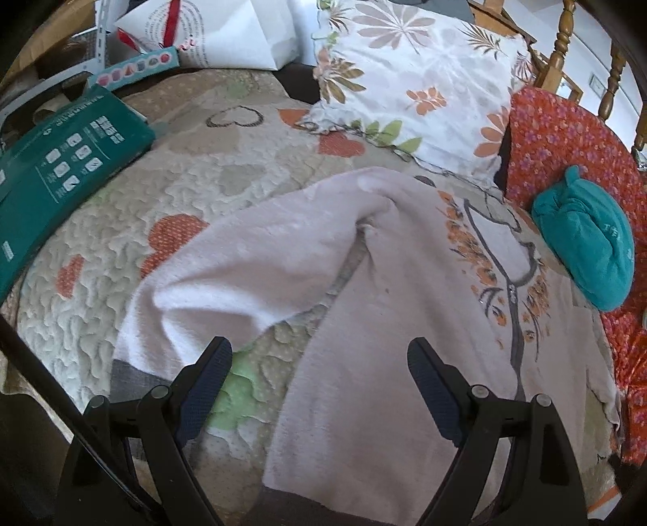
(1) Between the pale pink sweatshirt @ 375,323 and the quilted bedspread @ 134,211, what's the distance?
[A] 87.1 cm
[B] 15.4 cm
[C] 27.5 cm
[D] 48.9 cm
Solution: C
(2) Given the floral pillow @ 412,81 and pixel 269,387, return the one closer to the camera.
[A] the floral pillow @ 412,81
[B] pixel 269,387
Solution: B
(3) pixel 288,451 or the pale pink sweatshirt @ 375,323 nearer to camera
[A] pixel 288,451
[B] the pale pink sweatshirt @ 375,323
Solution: A
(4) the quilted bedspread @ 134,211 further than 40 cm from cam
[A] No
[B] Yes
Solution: A
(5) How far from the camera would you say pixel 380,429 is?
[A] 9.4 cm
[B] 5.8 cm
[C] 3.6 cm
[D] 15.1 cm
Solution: D
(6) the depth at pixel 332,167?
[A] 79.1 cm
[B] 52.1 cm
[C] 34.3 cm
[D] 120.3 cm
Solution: C
